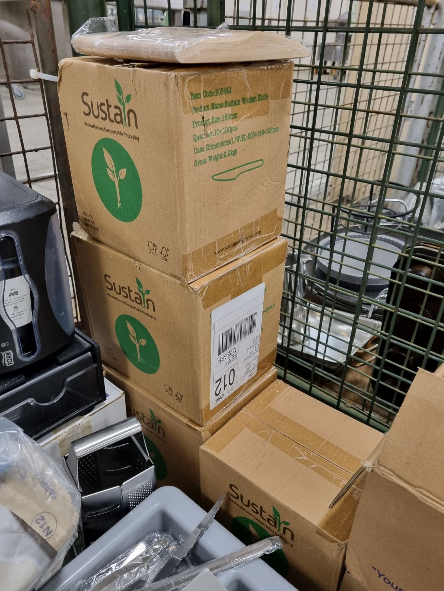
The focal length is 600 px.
Am I right that the stainless steel cheese grater is wider than 2 inches? -> yes
Width of the cardboard box flap seen at x=292, y=472 please. -> I'd say 7.6 inches.
